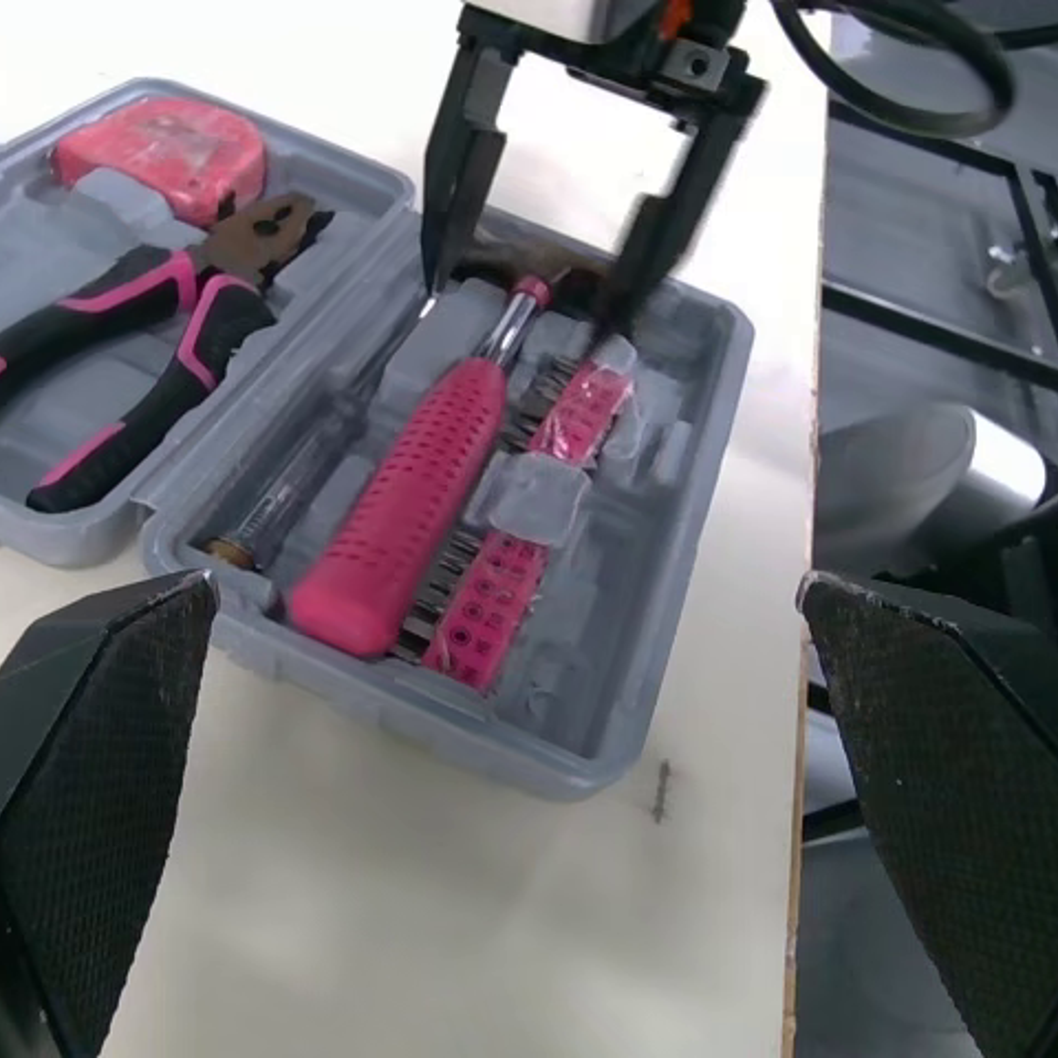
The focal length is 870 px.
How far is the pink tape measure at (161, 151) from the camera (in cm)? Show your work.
True span ≈ 6.4 cm
Opposite edges: (83, 126), (263, 184)
Apparent span = √((263 - 83)² + (184 - 126)²) = 189 px
Distance = focal length · true span / apparent span = 870 · 6.4 / 189 = 29.5 cm
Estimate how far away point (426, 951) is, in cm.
16.6
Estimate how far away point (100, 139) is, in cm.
29.3
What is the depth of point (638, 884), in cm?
18.3
